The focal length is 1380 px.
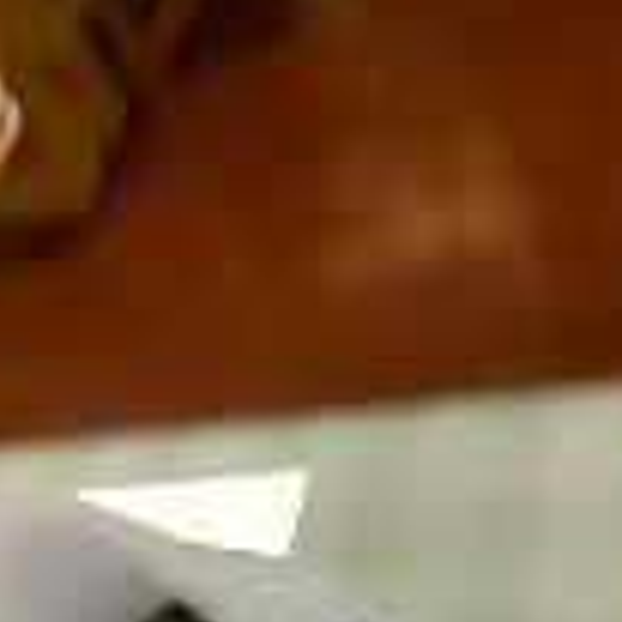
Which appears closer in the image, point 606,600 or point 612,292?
point 606,600

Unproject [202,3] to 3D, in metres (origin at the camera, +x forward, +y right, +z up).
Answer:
(2.611, -0.205, 0.580)

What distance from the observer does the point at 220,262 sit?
2.152 meters

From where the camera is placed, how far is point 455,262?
1.934 meters

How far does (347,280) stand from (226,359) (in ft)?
0.683

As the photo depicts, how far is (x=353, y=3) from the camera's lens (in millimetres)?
2432

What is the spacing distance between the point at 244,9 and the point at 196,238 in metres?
0.569

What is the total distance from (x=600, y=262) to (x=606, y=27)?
1.527ft

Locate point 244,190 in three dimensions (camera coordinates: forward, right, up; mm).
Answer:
(2244, -108, 196)

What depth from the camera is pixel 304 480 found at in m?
0.801

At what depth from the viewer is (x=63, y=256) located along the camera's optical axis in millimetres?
2338

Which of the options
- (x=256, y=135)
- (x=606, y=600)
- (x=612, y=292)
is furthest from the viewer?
(x=256, y=135)

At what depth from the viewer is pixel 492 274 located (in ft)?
6.200

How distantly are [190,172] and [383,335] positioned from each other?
0.593m

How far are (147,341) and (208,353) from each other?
0.123 m

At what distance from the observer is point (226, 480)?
2.706 ft

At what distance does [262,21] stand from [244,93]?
0.617 ft

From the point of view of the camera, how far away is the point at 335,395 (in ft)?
6.113

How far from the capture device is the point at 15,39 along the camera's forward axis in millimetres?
2526

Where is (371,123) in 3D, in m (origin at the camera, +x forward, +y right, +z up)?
(2.211, 0.095, 0.297)

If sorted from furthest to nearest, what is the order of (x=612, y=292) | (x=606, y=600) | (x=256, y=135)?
(x=256, y=135) > (x=612, y=292) > (x=606, y=600)

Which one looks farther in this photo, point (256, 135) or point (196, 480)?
point (256, 135)

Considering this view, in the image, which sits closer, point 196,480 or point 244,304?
point 196,480
